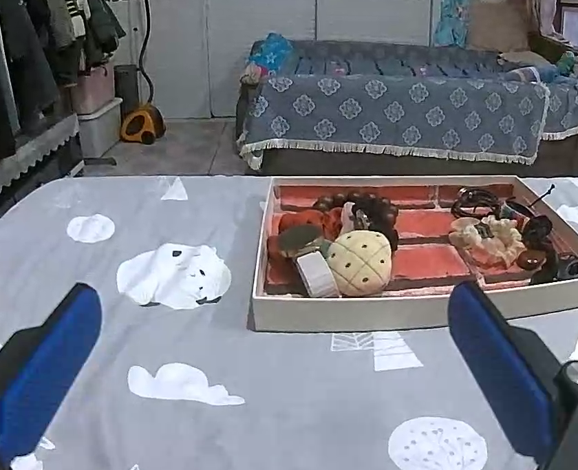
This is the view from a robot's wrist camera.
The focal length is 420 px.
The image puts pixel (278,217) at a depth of 0.5 m.
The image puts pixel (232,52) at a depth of 3.3 m.
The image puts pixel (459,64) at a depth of 3.0 m.
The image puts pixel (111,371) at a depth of 0.3 m.
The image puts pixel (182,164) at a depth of 2.7 m.
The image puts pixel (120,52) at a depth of 3.1 m.
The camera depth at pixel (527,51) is 3.0 m.
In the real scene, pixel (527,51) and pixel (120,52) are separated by 3.6 m, point to point.
